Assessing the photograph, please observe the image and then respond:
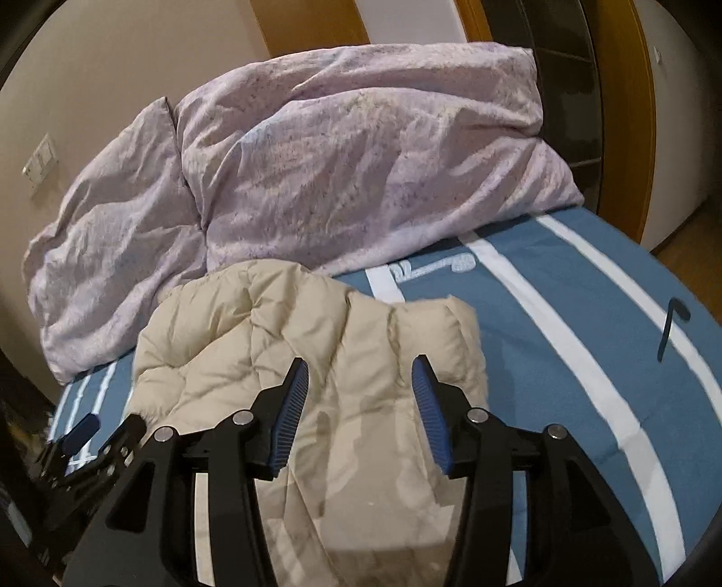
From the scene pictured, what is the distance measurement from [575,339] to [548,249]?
0.454 ft

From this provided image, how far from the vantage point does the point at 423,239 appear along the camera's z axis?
0.328 meters

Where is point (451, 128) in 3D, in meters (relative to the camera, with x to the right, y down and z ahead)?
(0.102, -0.184, 0.259)

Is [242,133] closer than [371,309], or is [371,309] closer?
[371,309]

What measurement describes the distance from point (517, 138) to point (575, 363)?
310 mm

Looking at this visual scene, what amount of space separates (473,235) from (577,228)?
163mm

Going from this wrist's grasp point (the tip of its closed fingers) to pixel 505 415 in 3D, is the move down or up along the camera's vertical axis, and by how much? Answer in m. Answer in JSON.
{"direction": "down", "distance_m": 0.052}

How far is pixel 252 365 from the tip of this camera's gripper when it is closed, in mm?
68

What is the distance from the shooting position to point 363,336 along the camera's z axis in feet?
0.530

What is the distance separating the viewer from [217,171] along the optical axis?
29.1cm

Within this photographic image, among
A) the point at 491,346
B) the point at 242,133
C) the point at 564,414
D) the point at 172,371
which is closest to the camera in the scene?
the point at 564,414

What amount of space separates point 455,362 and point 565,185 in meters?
0.375

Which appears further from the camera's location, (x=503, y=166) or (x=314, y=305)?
(x=503, y=166)

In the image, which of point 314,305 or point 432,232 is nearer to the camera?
point 314,305

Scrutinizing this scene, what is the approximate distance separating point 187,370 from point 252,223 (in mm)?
213

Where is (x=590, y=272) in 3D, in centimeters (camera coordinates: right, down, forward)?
(26.2, -2.4, 23.6)

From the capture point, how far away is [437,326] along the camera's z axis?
0.531ft

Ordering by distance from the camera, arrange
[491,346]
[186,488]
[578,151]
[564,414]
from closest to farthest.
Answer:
[186,488], [564,414], [491,346], [578,151]

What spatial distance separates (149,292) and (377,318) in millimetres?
381

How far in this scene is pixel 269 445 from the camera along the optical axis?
67 millimetres

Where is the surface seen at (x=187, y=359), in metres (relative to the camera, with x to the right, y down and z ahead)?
(-0.132, 0.050, 0.180)

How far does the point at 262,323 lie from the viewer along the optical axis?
0.162 m

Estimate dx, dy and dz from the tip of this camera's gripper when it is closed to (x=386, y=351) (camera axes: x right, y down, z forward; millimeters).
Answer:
(14, -4, 25)

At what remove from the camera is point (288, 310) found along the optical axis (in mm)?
171

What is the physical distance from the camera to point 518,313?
0.763 feet

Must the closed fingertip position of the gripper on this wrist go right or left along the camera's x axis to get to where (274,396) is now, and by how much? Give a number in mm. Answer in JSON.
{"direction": "left", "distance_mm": 30}

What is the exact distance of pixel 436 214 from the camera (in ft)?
1.041
